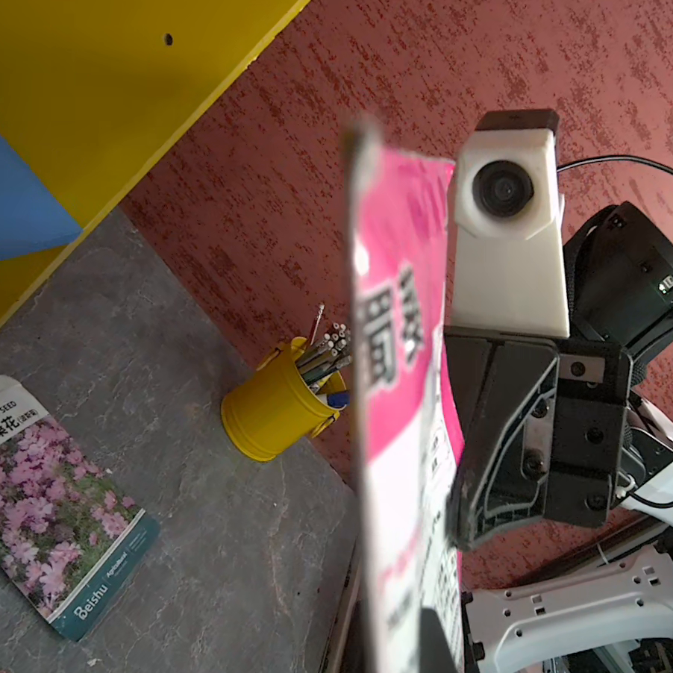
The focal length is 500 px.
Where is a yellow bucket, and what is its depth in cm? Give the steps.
Location: (272, 411)
Edges: (257, 368), (295, 440)
Apparent span = sqrt((295 - 257)^2 + (440 - 368)^2) = 81 px
Real span: about 8.8 cm
Distance = focal length * real span / apparent span = 500 * 8.8 / 81 = 54.3 cm
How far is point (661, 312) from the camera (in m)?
0.26
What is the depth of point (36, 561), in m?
0.34
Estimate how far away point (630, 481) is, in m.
0.31
